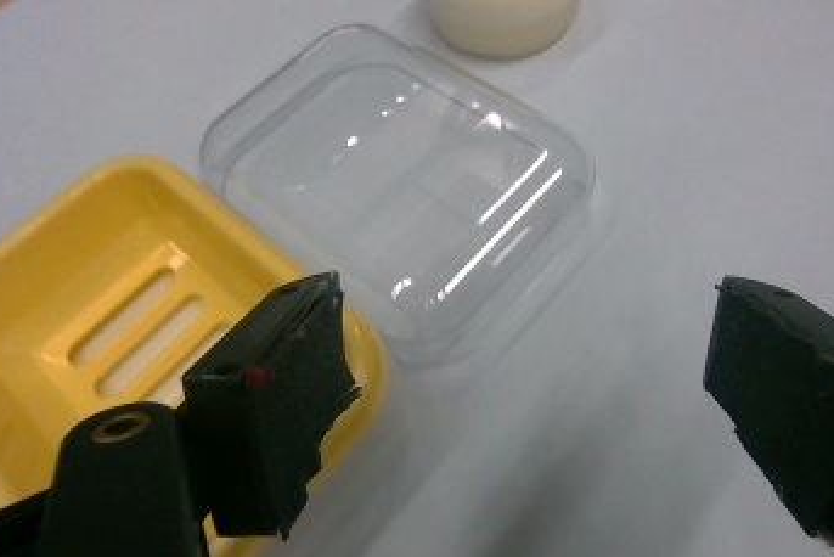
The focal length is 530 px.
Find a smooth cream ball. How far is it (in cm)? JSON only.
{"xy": [502, 30], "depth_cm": 20.8}
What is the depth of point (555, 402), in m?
0.161
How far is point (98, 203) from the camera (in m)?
0.174
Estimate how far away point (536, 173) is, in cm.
20.0
